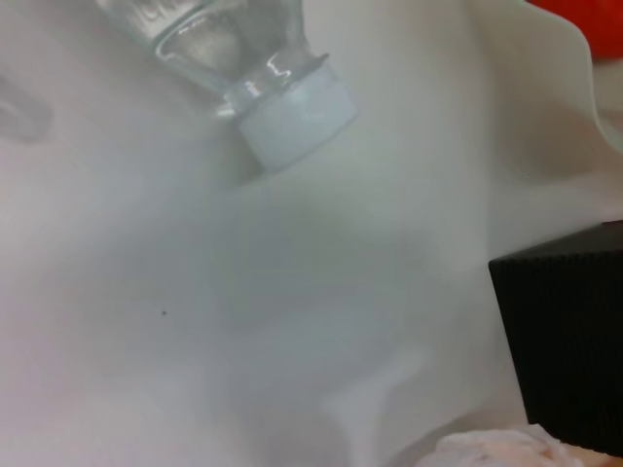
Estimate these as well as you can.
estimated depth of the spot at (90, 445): 6.5 inches.
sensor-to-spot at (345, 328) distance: 8.0 inches.
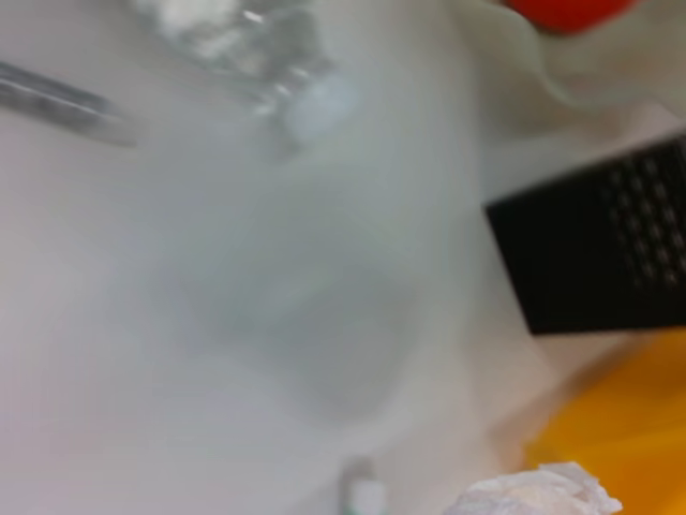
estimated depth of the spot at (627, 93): 13.9 inches.
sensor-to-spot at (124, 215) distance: 9.7 inches.
